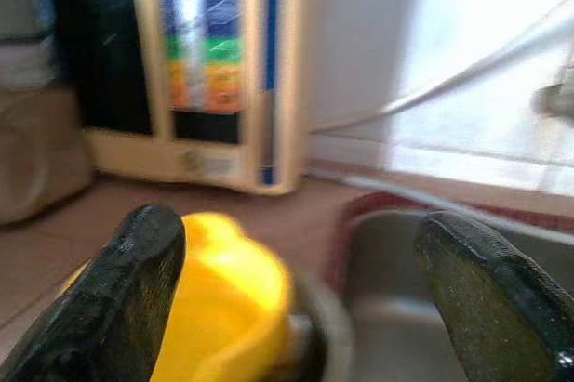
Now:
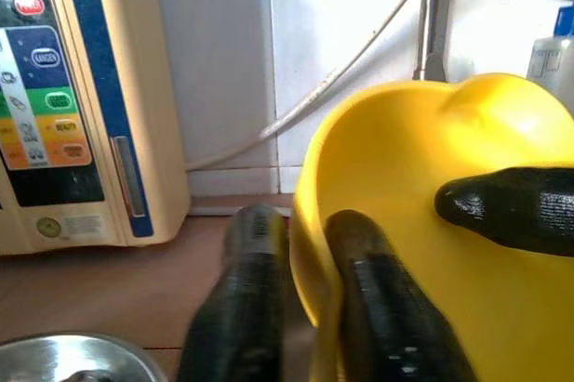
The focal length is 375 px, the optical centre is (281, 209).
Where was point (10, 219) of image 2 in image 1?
[159, 150]
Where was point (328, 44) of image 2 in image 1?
[474, 27]
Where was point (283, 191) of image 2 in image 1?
[389, 168]
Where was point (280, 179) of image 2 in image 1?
[388, 156]
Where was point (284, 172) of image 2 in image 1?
[393, 150]
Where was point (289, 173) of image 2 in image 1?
[398, 152]
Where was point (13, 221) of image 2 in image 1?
[161, 152]
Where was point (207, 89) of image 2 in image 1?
[339, 57]
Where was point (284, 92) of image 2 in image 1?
[414, 71]
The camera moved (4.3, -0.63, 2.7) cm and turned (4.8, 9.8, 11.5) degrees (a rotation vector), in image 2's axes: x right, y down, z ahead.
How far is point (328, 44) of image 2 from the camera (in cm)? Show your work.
In image 1: (474, 27)
Lens distortion: small
Without the rotation = (474, 27) rotated by (-4.8, -9.8, -11.5) degrees = (361, 49)
Disparity in x = 361 - 328 = 33 px
Pixels from centre = 361 - 281 = 80 px
Depth = (focal length × move right - pixels from centre × move ahead) / disparity = (375 × 4.3 - 80 × 2.7) / 33 = (1612.5 - 216) / 33 = 1396.5 / 33 = 42.3 cm
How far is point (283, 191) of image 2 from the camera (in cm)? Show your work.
In image 1: (389, 168)
Lens distortion: small
Without the rotation = (389, 168) rotated by (-4.8, -9.8, -11.5) degrees = (315, 187)
Disparity in x = 315 - 283 = 32 px
Pixels from centre = 315 - 281 = 34 px
Depth = (focal length × move right - pixels from centre × move ahead) / disparity = (375 × 4.3 - 34 × 2.7) / 32 = (1612.5 - 91.8) / 32 = 1520.7 / 32 = 47.5 cm
